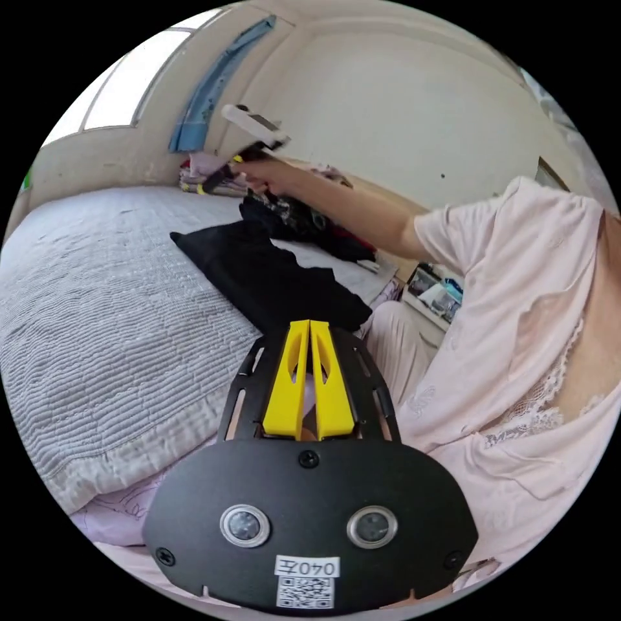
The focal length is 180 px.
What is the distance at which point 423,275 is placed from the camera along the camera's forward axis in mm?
1152

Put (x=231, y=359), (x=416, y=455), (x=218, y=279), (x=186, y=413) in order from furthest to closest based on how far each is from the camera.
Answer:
1. (x=218, y=279)
2. (x=231, y=359)
3. (x=186, y=413)
4. (x=416, y=455)

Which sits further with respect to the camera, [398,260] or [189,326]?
[398,260]

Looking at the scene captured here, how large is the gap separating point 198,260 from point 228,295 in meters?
0.147

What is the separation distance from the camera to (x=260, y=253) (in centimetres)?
43.9

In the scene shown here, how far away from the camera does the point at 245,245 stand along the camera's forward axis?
0.438 metres

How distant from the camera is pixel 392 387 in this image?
1.440 feet

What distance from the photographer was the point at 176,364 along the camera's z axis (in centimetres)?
20.9

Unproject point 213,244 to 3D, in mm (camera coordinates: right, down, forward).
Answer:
(-249, -181, 397)

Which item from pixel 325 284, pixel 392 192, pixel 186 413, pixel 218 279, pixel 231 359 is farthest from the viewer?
pixel 392 192

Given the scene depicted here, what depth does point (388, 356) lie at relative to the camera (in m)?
0.494

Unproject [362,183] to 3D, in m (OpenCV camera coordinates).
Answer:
(0.403, -1.068, 1.207)

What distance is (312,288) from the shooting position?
0.444 meters

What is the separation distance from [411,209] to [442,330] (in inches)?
35.74

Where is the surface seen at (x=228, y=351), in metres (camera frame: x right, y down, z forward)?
(-0.134, 0.056, 0.270)

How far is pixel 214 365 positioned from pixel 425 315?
1.046m

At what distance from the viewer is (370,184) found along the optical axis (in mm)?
1181

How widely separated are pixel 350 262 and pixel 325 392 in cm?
109.7

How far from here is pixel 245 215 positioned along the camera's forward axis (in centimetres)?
91.2

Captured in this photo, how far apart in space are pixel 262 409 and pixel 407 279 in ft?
4.618

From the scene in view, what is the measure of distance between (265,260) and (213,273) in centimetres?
13.2

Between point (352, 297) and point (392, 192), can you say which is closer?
point (352, 297)

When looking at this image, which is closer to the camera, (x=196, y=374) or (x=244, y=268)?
(x=196, y=374)
